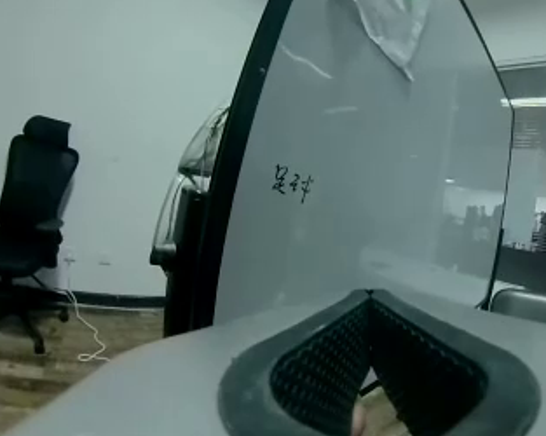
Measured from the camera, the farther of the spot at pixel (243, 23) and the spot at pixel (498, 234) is the spot at pixel (243, 23).
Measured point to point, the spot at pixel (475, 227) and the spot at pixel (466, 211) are twelve centimetres apart.
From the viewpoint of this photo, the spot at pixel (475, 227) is sixty-three centimetres away.
